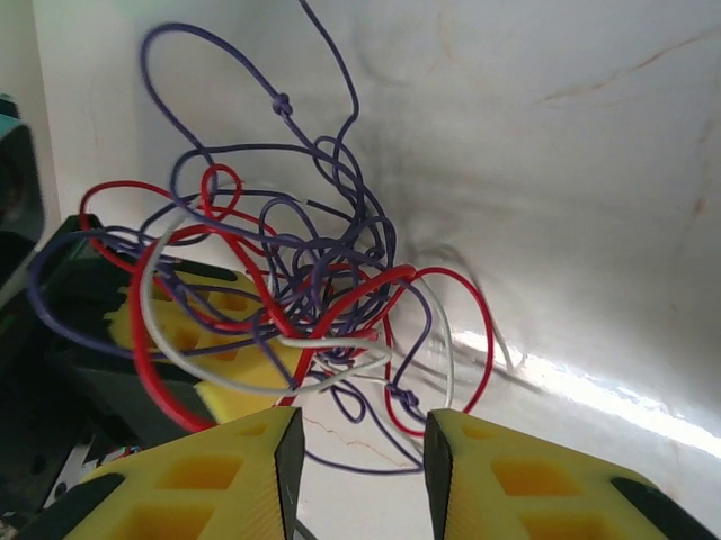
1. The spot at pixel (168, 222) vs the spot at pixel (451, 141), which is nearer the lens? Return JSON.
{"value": "spot at pixel (451, 141)"}
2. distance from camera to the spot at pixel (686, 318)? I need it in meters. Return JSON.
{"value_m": 0.100}
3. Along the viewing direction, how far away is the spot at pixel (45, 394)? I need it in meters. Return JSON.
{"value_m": 0.134}
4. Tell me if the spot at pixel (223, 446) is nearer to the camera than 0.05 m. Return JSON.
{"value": false}
